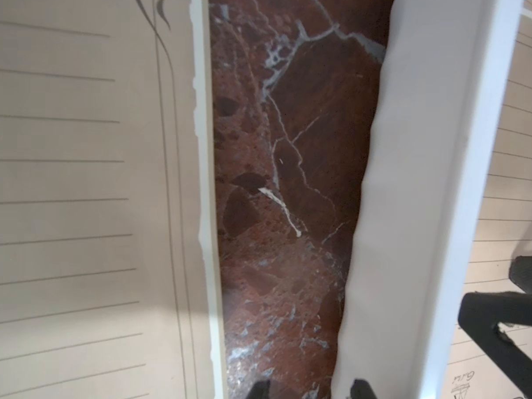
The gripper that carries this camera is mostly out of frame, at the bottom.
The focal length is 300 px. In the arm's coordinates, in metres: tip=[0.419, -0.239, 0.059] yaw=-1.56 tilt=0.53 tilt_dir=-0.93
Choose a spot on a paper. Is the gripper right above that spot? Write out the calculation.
Paper: at (56, 370)
Going straight down, the gripper lands at: (269, 332)
Error right in the image ≈ -0.077 m
Error up in the image ≈ 0.003 m
Image right, in the arm's axes = (cos(yaw), sin(yaw)) = (cos(-1.56), sin(-1.56)) = (0.011, -1.000)
Image up, in the arm's axes = (-sin(yaw), cos(yaw)) = (1.000, 0.011)
Move = error right × image right + error up × image up = -0.077 × (0.011, -1.000) + 0.003 × (1.000, 0.011) = (0.002, 0.077) m
Goal = tip + move = (0.419, -0.239) + (0.002, 0.077) = (0.421, -0.162) m
Distance to move = √(0.002² + 0.077²) = 0.077 m
Lined up (within 0.02 m)? 0.077 ≥ 0.02, so no
